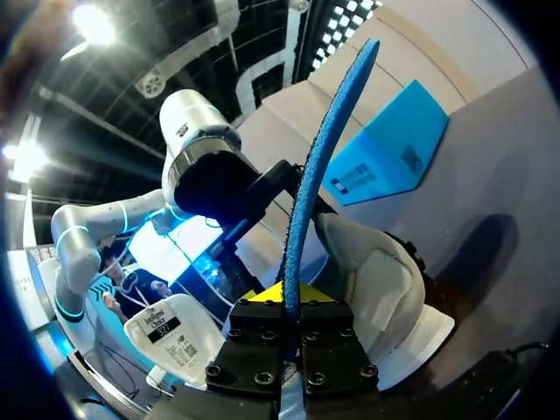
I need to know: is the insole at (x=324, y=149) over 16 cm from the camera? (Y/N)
N
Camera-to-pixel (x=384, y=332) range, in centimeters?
approx. 8.4 cm
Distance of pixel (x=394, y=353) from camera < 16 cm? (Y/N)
Y
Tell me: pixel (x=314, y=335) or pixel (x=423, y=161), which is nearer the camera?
pixel (x=314, y=335)
